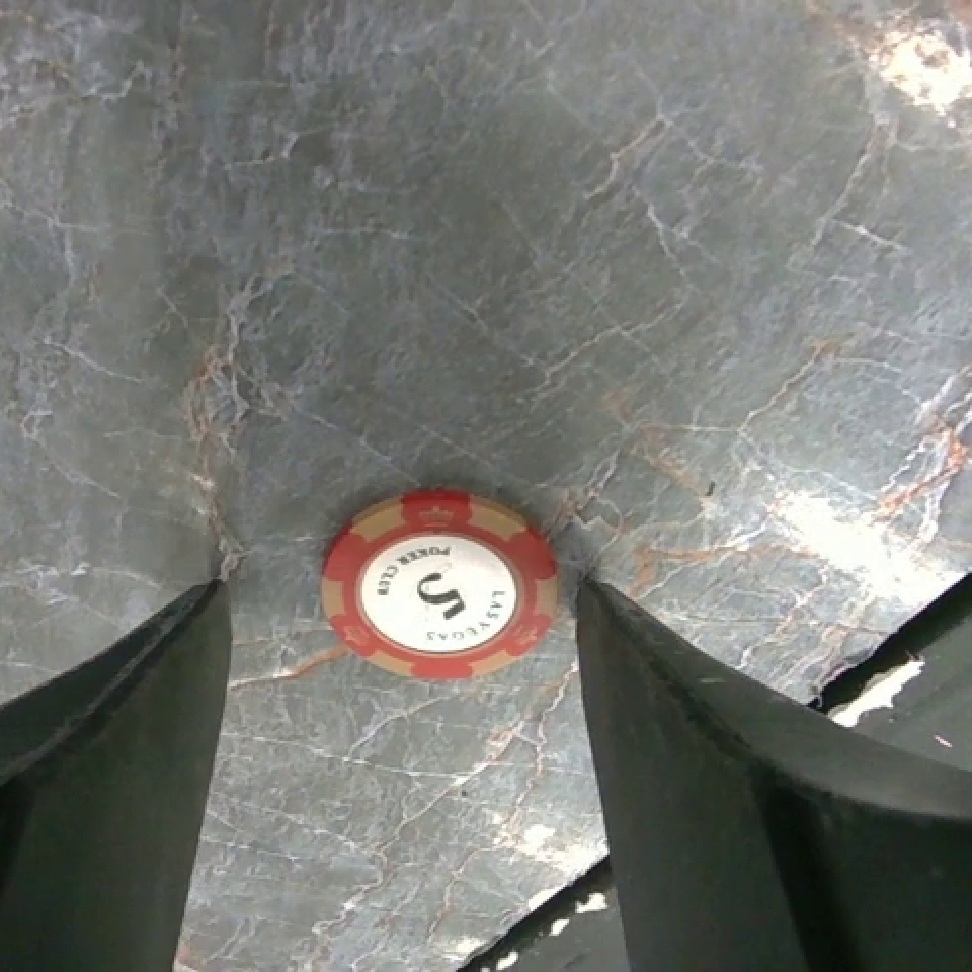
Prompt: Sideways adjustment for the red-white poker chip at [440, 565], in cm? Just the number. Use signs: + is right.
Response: +0.6

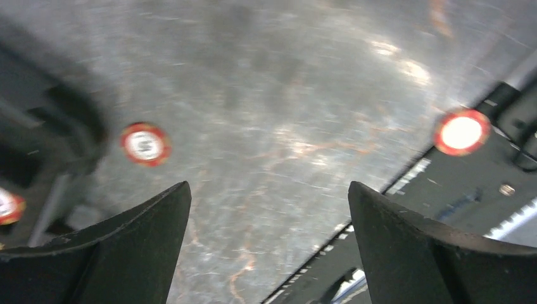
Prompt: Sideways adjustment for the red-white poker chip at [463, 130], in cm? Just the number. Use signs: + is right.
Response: +15.7

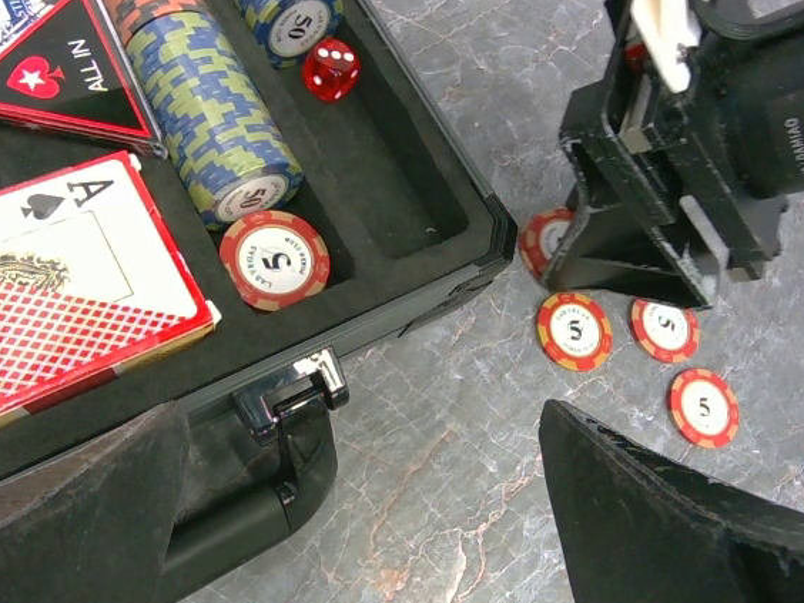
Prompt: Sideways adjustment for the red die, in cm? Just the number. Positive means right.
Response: -1.4

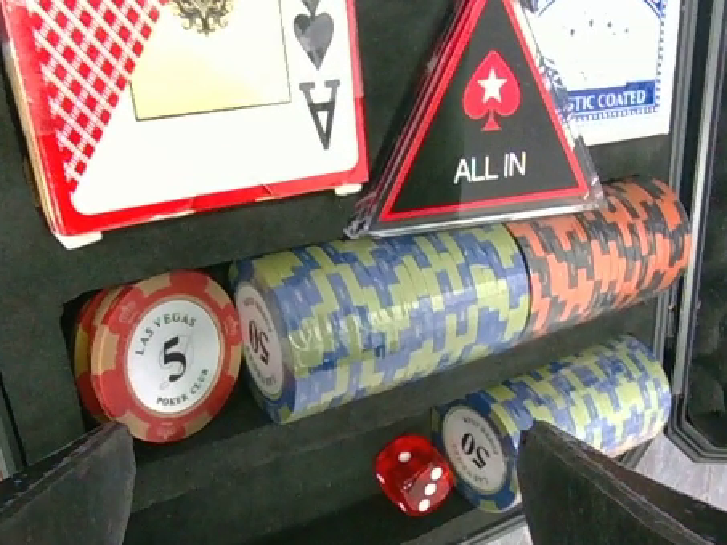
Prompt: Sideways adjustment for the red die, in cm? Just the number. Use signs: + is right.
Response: +2.6

